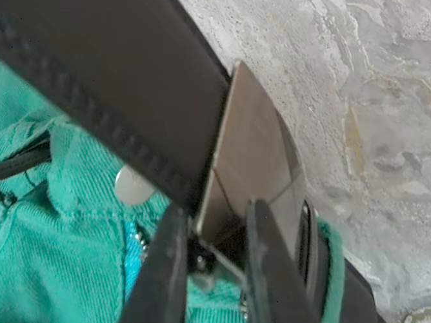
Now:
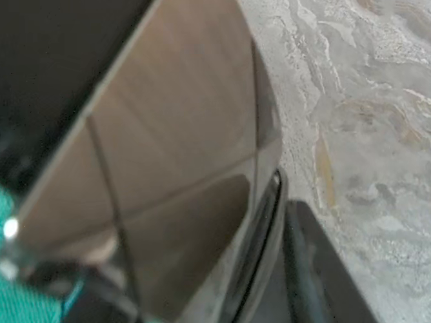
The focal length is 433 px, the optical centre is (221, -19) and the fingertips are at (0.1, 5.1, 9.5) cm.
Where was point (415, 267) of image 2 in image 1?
out of view
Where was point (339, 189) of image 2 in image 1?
[367, 157]
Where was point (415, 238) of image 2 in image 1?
out of view
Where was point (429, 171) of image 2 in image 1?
out of view
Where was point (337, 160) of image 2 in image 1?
[366, 131]
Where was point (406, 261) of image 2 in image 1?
[430, 221]
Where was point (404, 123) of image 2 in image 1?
out of view
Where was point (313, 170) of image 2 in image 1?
[342, 140]
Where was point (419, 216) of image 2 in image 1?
out of view
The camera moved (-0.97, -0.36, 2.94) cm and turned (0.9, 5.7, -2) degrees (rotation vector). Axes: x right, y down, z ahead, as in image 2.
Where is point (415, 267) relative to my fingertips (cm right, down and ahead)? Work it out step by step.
In image 1: out of view, so can't triangulate
Depth by eye: about 26.9 cm
Right of the camera: about 12.1 cm
Down from the camera: about 16.6 cm
Offset = (right, down, depth) - fingertips = (12.1, 16.6, 26.9) - (0.1, 5.1, 9.5) = (12.0, 11.5, 17.4) cm
Is that point where the fingertips would close? no
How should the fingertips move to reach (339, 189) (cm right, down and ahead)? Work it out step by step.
In image 1: (367, 157)
Lens distortion: small, but non-square pixels can throw off triangulation
Depth by eye: about 30.3 cm
Right of the camera: about 8.3 cm
Down from the camera: about 13.6 cm
Offset = (right, down, depth) - fingertips = (8.3, 13.6, 30.3) - (0.1, 5.1, 9.5) = (8.2, 8.5, 20.8) cm
Is that point where the fingertips would close? no
